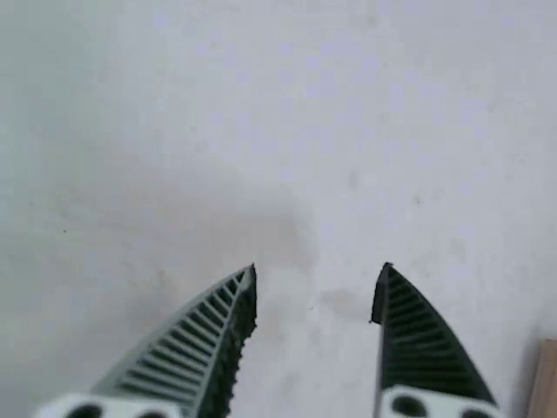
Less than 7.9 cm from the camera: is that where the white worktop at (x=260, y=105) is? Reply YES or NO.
NO

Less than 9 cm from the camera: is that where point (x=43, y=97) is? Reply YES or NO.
NO

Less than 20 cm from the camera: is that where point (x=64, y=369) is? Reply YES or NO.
YES

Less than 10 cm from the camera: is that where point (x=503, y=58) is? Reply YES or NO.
NO

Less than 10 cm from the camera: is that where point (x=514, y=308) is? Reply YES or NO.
NO

